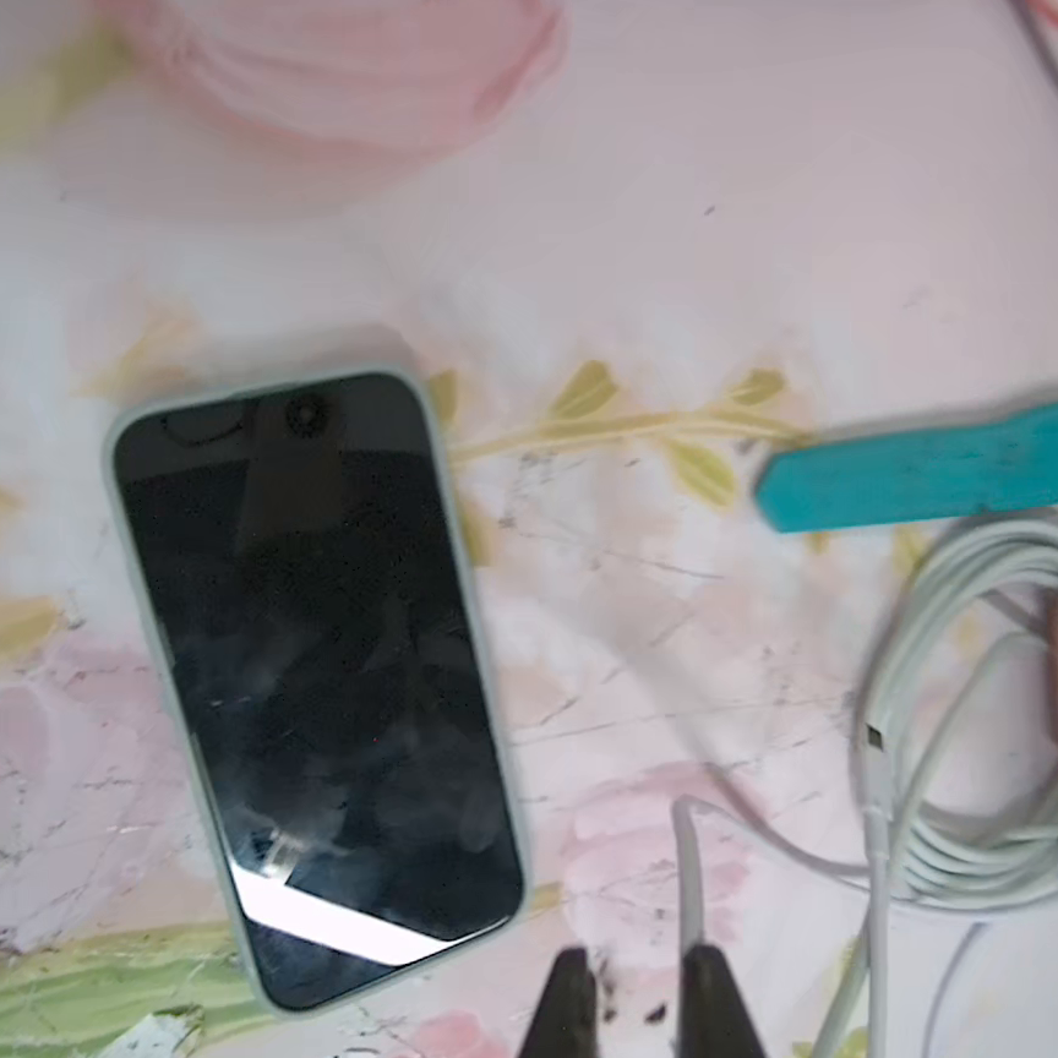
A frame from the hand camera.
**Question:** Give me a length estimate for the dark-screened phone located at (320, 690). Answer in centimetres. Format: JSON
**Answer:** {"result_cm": 14.6}

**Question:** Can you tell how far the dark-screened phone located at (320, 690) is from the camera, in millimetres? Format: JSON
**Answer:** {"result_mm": 204}

